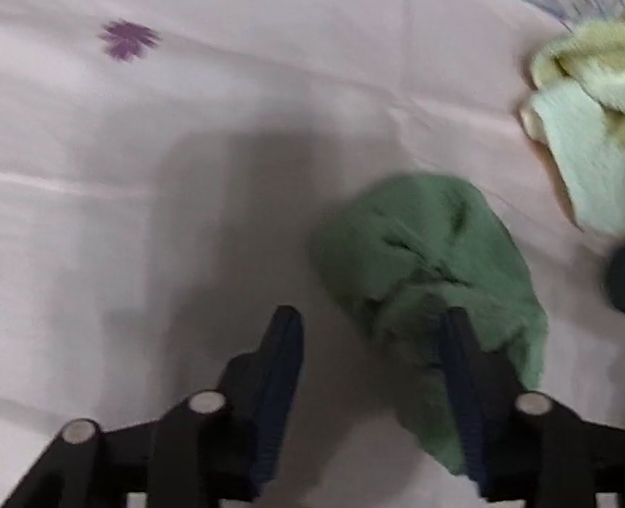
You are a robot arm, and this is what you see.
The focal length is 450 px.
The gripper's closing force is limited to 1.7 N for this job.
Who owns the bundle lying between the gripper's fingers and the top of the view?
Can't tell from the photo.
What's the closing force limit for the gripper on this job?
1.7 N
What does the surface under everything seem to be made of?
It seems to be covered in a thin woven fabric, like a bedsheet.
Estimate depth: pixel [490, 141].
Roughly 193 mm from the viewpoint.
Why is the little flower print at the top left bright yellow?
It isn't yellow; the flower print is purple.
